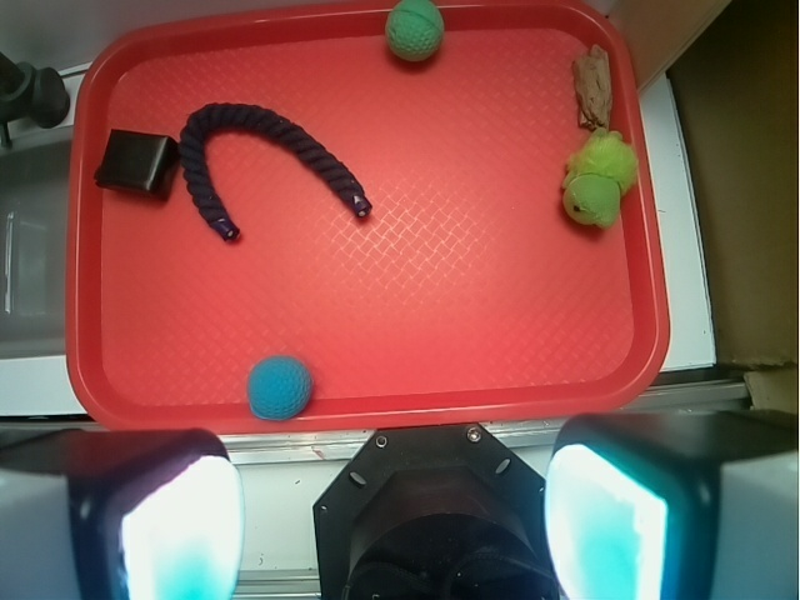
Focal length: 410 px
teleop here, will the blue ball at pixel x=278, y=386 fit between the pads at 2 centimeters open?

no

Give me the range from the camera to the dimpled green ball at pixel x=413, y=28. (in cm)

27.1 centimeters

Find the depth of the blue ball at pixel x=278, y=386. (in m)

0.253 meters

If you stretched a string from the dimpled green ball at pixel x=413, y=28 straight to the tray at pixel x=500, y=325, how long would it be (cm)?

21.1 centimeters

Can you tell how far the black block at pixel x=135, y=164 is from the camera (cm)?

27.6 centimeters

